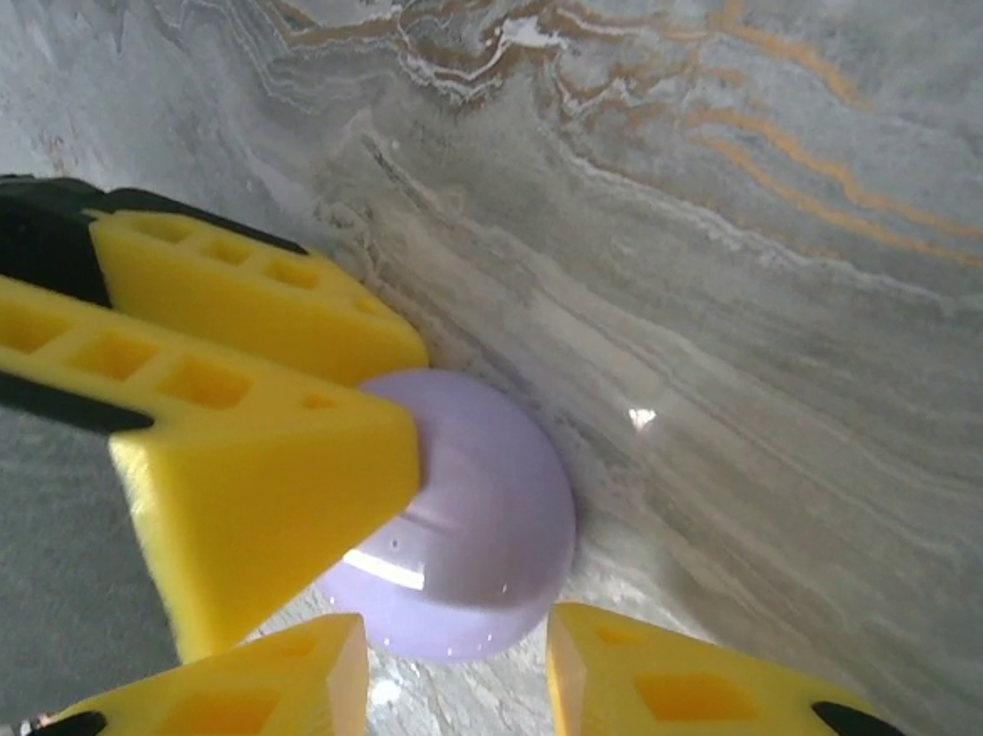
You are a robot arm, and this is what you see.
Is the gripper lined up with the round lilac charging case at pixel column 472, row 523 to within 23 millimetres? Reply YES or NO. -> YES
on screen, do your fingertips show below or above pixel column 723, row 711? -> above
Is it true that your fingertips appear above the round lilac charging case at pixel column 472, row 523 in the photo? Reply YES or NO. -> NO
